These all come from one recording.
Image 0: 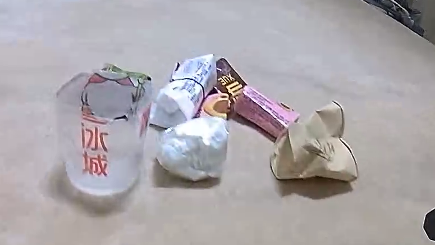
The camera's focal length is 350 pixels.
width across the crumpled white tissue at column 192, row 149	5.3 cm.
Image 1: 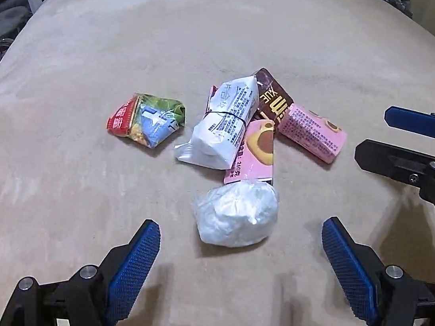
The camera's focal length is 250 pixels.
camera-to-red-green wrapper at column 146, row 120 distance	19.8 cm.
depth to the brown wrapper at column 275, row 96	24.1 cm.
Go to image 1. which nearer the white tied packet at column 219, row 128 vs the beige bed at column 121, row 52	The white tied packet.
